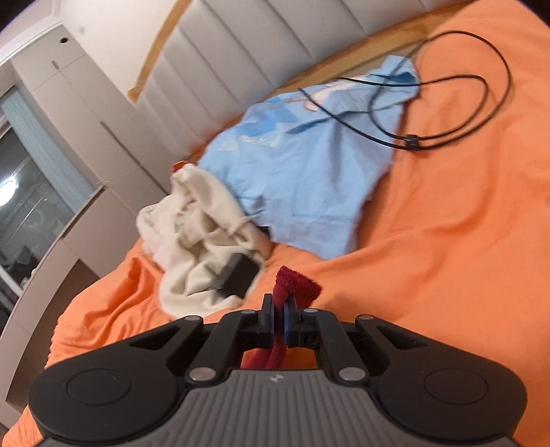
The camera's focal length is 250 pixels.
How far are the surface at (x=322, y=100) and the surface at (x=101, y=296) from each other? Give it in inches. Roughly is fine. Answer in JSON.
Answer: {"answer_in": 27}
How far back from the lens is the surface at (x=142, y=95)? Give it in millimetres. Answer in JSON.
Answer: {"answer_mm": 959}
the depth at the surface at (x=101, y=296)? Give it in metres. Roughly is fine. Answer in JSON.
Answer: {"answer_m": 0.55}
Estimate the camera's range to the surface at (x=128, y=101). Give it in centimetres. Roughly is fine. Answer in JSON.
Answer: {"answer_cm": 142}
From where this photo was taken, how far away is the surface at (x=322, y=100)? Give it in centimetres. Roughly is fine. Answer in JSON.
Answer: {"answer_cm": 30}
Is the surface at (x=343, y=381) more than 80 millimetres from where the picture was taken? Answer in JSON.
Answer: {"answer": false}
